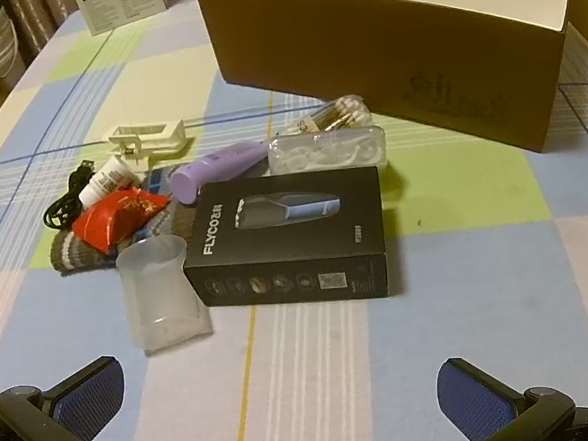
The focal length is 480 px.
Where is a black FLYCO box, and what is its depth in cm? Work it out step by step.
Pixel: (292, 234)
Edge pixels: (187, 246), (383, 231)
Apparent span = √((383 - 187)² + (246 - 231)²) = 197 px
Real span ≈ 12.5 cm
Depth = focal length × real span / apparent span = 480 × 12.5 / 197 = 30.5 cm
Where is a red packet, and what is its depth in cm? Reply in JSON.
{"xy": [118, 213], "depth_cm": 34.5}
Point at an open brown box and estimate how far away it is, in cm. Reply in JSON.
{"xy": [384, 54], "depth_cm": 37.2}
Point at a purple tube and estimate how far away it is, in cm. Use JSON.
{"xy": [217, 172], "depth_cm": 36.4}
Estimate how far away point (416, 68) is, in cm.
36.5
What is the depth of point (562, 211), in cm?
31.8
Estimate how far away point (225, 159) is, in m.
0.372
